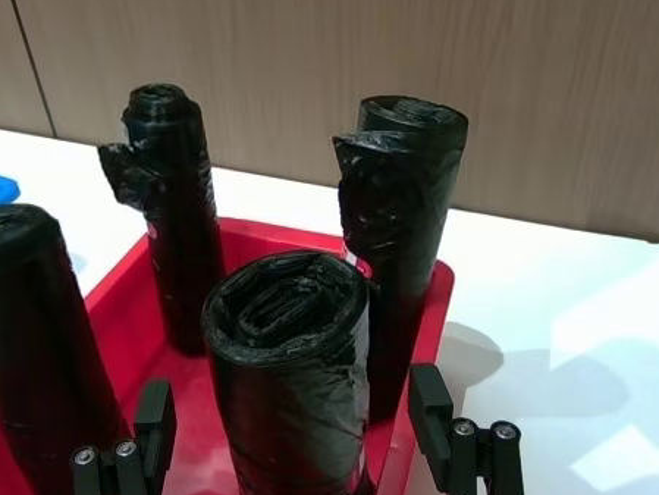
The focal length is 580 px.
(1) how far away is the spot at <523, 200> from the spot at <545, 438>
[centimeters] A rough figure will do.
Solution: 20 centimeters
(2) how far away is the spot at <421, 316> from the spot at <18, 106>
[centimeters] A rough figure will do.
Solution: 52 centimeters
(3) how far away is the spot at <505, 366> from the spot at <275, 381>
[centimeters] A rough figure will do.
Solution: 24 centimeters
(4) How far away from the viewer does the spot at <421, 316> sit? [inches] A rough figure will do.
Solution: 11 inches
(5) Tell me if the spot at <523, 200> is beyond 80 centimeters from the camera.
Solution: no
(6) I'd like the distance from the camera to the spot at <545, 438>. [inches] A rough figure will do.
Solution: 12 inches
